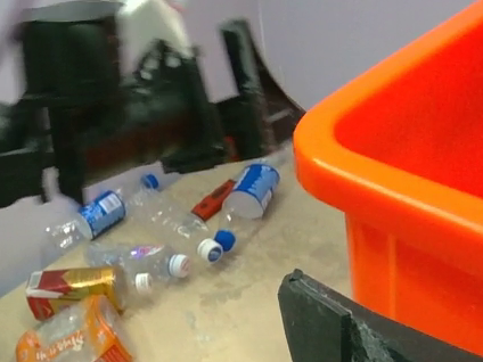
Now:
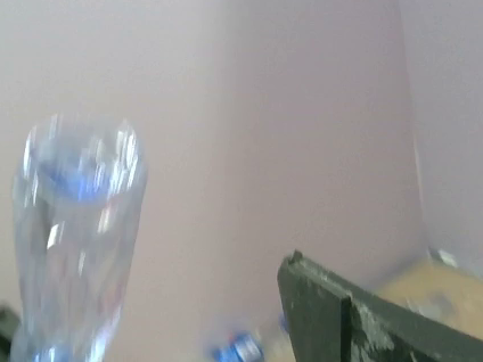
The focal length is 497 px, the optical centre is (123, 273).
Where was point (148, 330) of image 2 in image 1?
hidden
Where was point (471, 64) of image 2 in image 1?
out of view
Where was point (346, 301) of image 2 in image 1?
on the gripper
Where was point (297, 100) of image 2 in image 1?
out of view
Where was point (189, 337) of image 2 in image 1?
hidden
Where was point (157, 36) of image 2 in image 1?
out of view
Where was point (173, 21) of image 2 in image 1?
out of view
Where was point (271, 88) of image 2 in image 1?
out of view
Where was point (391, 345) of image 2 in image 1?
on the gripper
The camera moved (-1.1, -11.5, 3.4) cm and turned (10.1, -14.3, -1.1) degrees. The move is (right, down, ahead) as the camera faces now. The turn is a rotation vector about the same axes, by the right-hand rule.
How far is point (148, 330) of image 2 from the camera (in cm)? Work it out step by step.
Match in image 1: hidden, so can't triangulate
Estimated depth ≈ 77.7 cm
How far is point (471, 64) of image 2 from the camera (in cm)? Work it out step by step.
Match in image 1: out of view, so can't triangulate
Estimated depth ≈ 69.0 cm
